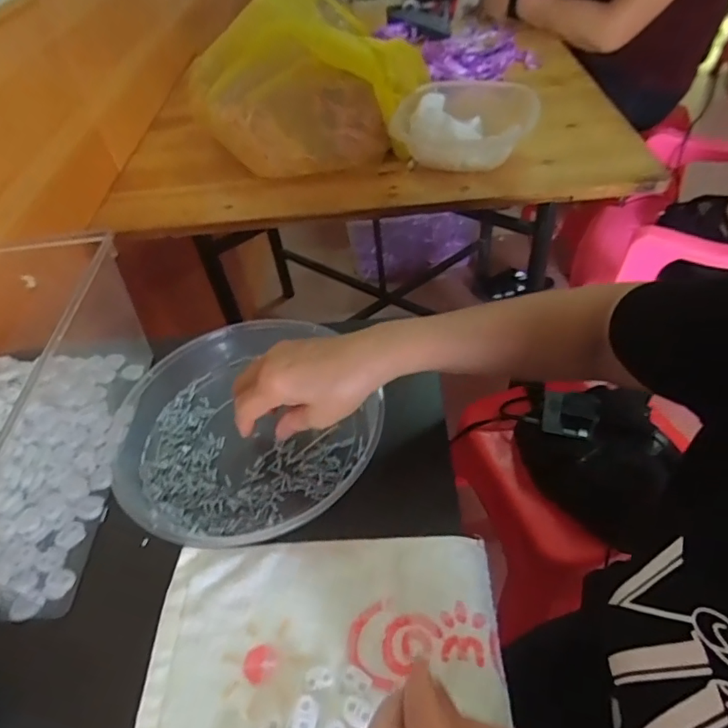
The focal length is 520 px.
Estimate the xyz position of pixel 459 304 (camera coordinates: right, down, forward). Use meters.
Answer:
(0.384, -0.239, 2.077)

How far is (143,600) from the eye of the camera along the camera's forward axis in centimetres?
45.2

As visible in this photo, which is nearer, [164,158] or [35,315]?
[35,315]

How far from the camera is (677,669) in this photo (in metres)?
0.257

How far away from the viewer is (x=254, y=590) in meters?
0.375

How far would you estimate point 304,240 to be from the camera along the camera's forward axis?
5.481 ft

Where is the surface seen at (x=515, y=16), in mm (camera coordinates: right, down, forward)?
(357, -817, 1212)

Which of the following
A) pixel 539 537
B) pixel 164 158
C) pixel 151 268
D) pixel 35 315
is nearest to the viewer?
pixel 35 315

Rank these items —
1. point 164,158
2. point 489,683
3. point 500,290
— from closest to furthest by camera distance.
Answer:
point 489,683 < point 164,158 < point 500,290

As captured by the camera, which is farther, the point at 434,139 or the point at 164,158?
the point at 164,158

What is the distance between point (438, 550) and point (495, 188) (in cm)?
56.7

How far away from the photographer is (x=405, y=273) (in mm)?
1706

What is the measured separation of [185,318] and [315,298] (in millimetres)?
505

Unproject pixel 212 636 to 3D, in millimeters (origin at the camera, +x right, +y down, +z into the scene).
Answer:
(-106, 189, 359)

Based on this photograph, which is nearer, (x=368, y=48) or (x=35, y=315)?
(x=35, y=315)

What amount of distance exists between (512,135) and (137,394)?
0.612 m

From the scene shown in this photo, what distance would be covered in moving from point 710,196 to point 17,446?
1.625 m

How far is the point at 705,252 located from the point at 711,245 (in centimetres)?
1.5

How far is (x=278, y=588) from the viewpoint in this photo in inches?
14.72

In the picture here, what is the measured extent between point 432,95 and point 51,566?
2.657 ft

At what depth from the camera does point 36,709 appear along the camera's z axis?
38.7 cm

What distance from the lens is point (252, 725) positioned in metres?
0.321

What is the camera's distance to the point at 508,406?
31.20 inches
